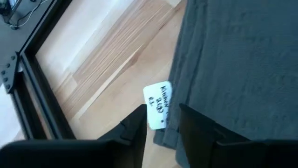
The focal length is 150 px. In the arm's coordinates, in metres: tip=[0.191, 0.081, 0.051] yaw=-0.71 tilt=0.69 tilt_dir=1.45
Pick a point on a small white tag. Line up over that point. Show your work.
Small white tag: at (157, 105)
Going straight down, the gripper lands at: (183, 113)
Offset right in the picture ≈ -0.028 m
Offset up in the picture ≈ 0.010 m
Picture right, in the arm's axes = (cos(yaw), sin(yaw)) = (cos(-0.71), sin(-0.71)) = (0.758, -0.652)
Picture up, in the arm's axes = (-sin(yaw), cos(yaw)) = (0.652, 0.758)
Move = offset right × picture right + offset up × picture up = -0.028 × (0.758, -0.652) + 0.010 × (0.652, 0.758) = (-0.015, 0.026) m
New position = tip + move = (0.191, 0.081) + (-0.015, 0.026) = (0.176, 0.107) m
Distance to move = √((-0.015)² + 0.026²) = 0.030 m
Lined up to begin with (within 0.02 m)? 0.030 ≥ 0.02, so no
